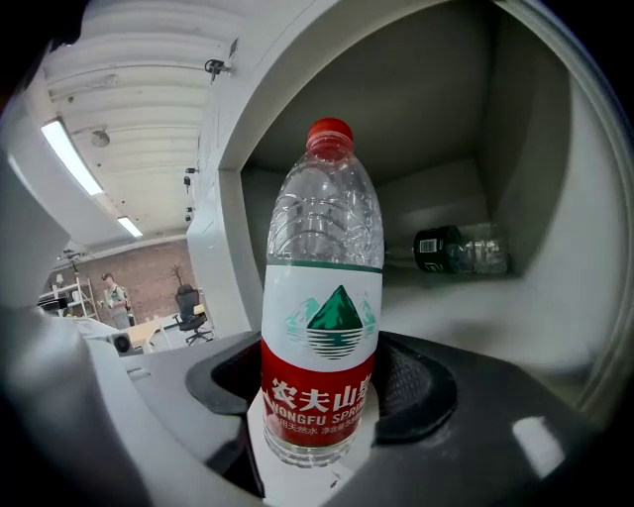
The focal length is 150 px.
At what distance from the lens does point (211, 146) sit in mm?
167

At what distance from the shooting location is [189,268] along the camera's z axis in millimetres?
3186

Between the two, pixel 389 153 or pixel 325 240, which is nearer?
pixel 325 240

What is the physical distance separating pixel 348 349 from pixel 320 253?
1.86 inches

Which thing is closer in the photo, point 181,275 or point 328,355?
point 328,355

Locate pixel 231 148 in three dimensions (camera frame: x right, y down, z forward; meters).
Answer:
(-0.084, -0.104, 0.116)

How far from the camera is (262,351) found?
75mm

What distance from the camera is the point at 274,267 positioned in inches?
2.90

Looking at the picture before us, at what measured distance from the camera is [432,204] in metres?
0.302

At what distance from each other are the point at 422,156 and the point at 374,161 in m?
0.101

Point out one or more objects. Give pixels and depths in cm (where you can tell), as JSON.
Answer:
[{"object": "red-and-white label", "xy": [322, 296], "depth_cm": 6.3}, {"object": "pale shelf", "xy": [466, 296]}, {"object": "dark label", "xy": [435, 250], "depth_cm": 22.1}]

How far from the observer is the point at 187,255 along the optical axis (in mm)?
3196

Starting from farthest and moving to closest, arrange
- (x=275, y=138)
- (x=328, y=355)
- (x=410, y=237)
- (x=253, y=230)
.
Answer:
(x=410, y=237) → (x=253, y=230) → (x=275, y=138) → (x=328, y=355)

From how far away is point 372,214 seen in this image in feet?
0.263

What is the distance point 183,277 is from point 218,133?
4.450 metres

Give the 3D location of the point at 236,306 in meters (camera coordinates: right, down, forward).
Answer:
(-0.101, 0.065, 0.168)

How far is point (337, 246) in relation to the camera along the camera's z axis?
0.068m

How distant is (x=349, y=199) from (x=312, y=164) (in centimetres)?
3.3
